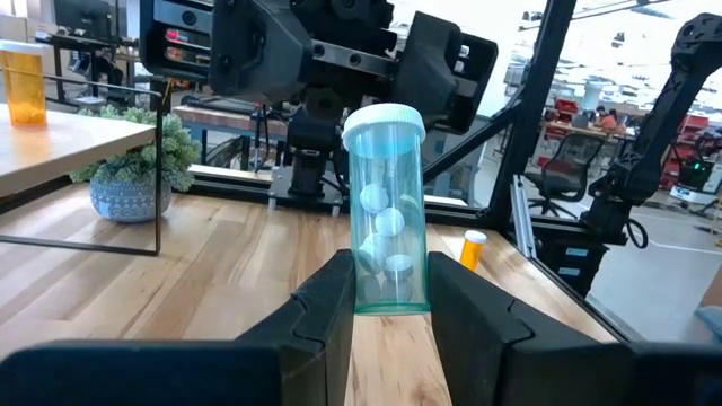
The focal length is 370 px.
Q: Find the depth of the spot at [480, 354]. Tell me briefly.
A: Looking through the camera, the spot at [480, 354] is about 7.0 cm away.
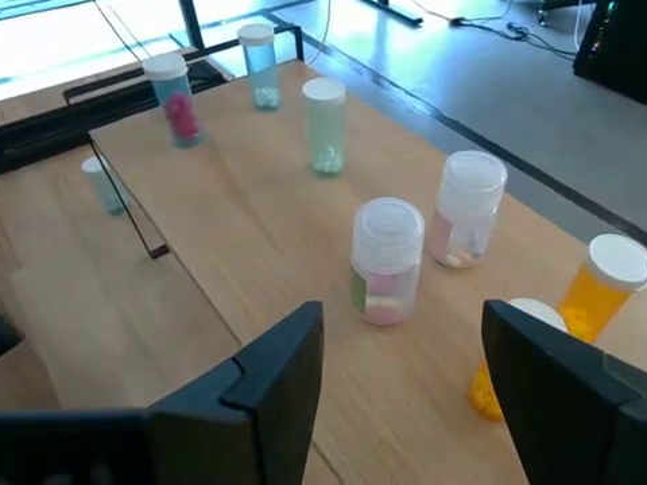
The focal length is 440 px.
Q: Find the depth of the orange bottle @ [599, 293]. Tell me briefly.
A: Looking through the camera, the orange bottle @ [599, 293] is about 17.5 cm away.
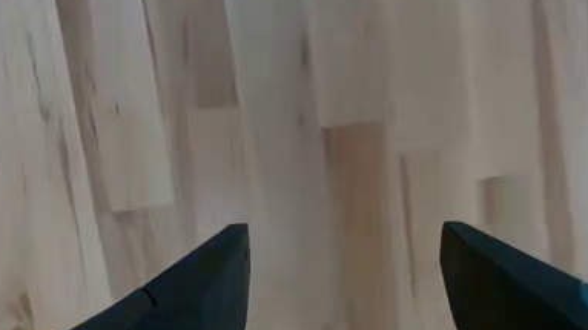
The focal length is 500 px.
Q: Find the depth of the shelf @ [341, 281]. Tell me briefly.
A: Looking through the camera, the shelf @ [341, 281] is about 30.2 cm away.
